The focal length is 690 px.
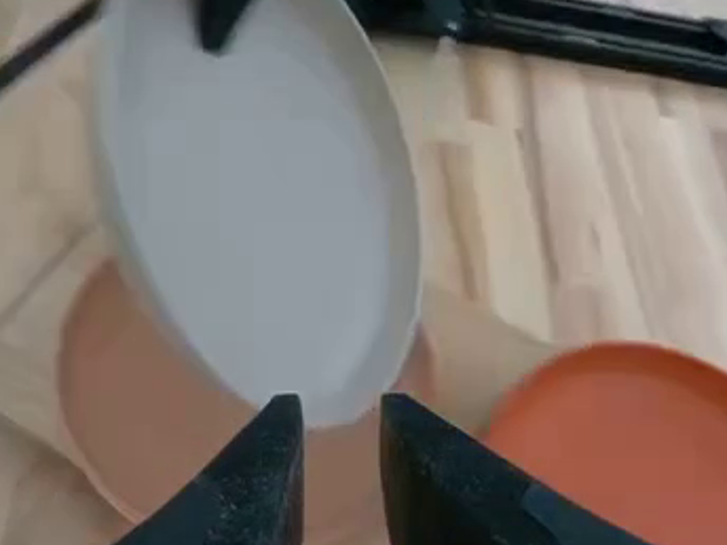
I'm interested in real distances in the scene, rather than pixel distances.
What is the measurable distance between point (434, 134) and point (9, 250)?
331 mm

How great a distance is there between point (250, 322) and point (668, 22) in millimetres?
627

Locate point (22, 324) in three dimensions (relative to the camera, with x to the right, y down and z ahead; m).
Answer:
(-0.175, 0.026, 0.331)

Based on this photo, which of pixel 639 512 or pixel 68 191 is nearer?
pixel 639 512

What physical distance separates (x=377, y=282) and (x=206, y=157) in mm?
104

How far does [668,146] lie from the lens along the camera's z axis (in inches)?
24.56

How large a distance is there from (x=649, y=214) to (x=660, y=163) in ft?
0.213

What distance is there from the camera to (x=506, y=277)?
0.494 meters

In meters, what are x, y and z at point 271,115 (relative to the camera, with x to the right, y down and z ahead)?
(-0.038, -0.063, 0.275)

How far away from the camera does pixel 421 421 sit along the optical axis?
3.72 inches

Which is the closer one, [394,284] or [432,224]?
[394,284]

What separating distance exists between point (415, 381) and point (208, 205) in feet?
0.520

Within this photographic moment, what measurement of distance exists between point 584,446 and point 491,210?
0.763 feet

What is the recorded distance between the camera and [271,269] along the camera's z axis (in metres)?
0.261

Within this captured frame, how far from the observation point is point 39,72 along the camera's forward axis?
1.616ft

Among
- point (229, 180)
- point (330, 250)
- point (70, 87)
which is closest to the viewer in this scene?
point (229, 180)

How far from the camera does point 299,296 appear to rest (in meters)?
0.270

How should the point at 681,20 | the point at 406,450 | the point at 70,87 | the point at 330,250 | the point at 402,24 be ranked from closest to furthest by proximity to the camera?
the point at 406,450
the point at 330,250
the point at 70,87
the point at 402,24
the point at 681,20

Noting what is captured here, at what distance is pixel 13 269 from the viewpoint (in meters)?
0.396

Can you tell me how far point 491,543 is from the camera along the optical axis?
6.7 centimetres

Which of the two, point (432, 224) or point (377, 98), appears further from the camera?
point (432, 224)

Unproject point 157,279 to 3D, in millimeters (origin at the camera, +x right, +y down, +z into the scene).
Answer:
(-63, 2, 203)

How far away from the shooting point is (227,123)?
0.254 meters
